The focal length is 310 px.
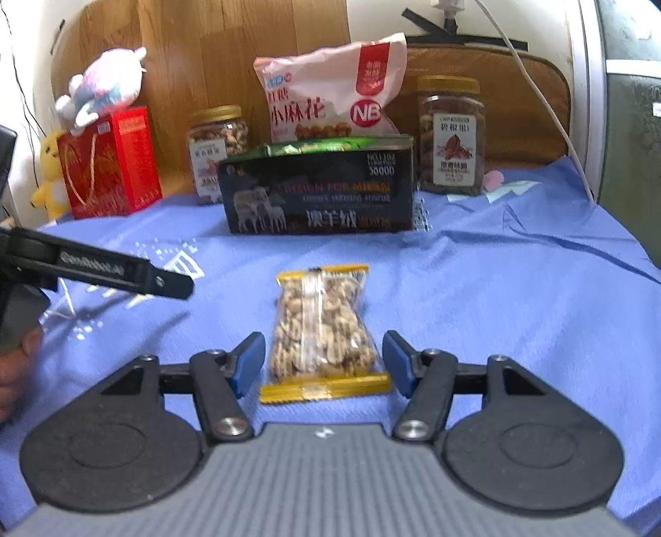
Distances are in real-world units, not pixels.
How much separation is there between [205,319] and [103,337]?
88 mm

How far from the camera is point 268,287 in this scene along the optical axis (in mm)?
228

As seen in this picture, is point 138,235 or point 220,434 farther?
point 138,235

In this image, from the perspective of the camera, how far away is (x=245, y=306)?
21.1 cm

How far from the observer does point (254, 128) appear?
48.6cm

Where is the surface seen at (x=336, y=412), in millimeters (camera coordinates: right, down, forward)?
(6, 68, 131)

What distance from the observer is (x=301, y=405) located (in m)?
0.14

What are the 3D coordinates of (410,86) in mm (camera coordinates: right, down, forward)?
(126, -264, 383)

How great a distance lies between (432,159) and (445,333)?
11.27 inches

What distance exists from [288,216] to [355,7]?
38.0 cm

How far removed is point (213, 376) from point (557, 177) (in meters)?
0.52

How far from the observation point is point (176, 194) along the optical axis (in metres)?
0.55

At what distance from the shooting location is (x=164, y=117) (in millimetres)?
497

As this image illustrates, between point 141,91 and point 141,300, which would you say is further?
point 141,91

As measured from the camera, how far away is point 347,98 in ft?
1.23

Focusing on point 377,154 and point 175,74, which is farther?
point 175,74

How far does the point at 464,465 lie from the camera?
0.04 meters

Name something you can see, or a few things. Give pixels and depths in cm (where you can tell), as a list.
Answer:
- white cable (531, 83)
- pecan jar (450, 136): 34.9 cm
- blue cloth (496, 289): 19.4 cm
